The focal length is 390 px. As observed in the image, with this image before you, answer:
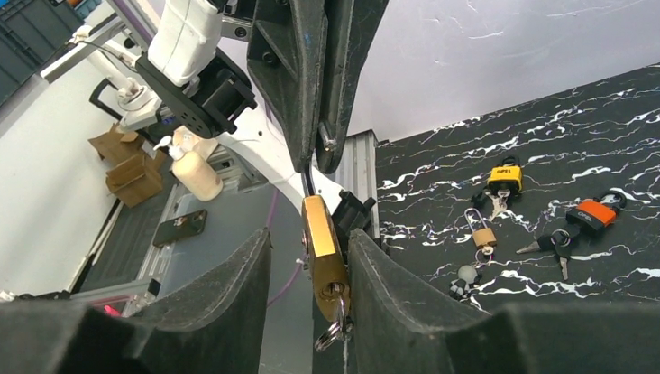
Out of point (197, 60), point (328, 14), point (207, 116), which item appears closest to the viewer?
point (328, 14)

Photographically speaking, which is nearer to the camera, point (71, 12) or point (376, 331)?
point (376, 331)

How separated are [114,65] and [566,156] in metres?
1.332

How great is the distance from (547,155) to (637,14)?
0.934 feet

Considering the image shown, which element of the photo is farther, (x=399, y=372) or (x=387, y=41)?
(x=387, y=41)

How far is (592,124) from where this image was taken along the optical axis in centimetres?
68.0

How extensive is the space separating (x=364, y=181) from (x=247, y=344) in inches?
28.52

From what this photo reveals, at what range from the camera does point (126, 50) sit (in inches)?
42.13

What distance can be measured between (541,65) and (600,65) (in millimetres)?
99

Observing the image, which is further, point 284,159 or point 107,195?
point 107,195

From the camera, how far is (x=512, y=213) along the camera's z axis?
630mm

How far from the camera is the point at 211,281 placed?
0.301 ft

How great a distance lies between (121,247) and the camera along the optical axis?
2341 millimetres

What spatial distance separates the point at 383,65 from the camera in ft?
2.532

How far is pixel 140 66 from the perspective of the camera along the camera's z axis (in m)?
0.447

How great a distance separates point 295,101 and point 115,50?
42.20 inches

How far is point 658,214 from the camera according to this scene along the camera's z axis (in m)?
0.545

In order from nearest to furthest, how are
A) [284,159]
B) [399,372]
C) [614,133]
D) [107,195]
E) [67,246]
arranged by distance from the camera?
1. [399,372]
2. [284,159]
3. [614,133]
4. [67,246]
5. [107,195]

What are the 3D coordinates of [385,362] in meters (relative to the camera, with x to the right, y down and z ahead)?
(0.010, 0.032, 0.071)

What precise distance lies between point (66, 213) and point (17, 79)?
2.620ft

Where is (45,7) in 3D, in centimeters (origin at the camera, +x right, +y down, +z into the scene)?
(-180.0, -113.2, 236.1)

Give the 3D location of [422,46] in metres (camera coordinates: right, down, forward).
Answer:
(0.173, -0.264, 0.739)

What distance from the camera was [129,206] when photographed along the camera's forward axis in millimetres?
2591
